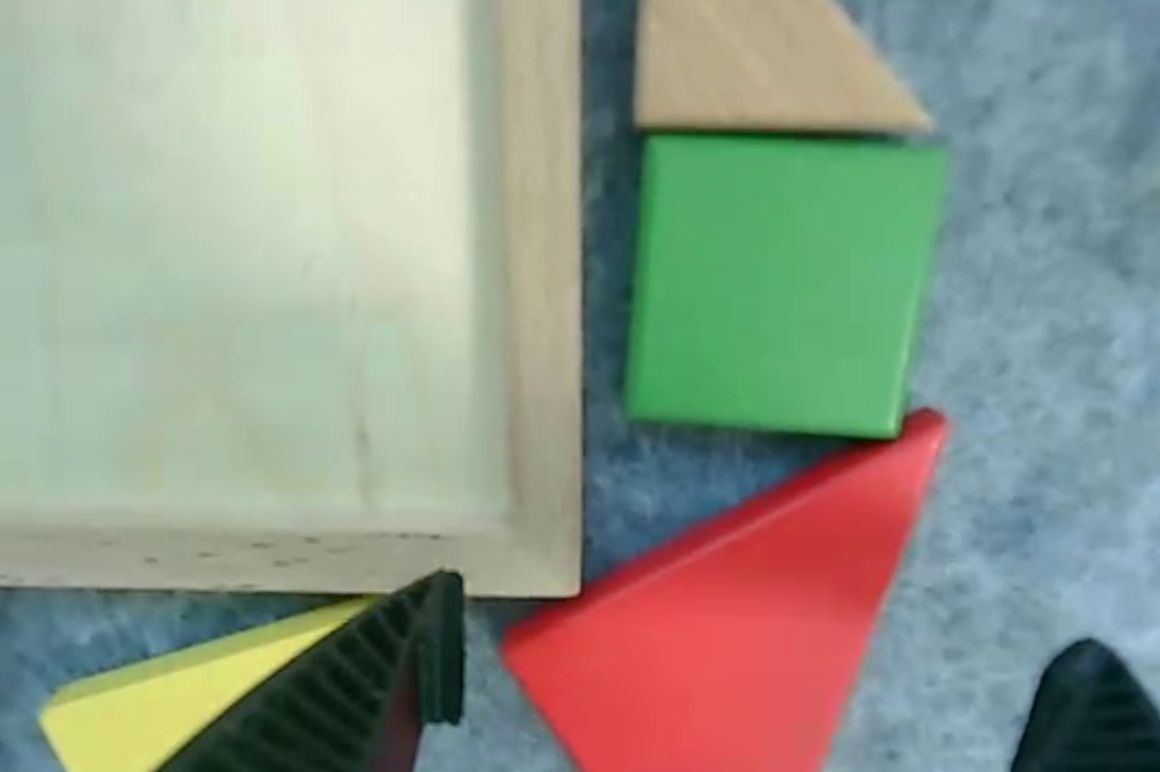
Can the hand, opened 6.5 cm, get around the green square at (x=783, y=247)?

Yep

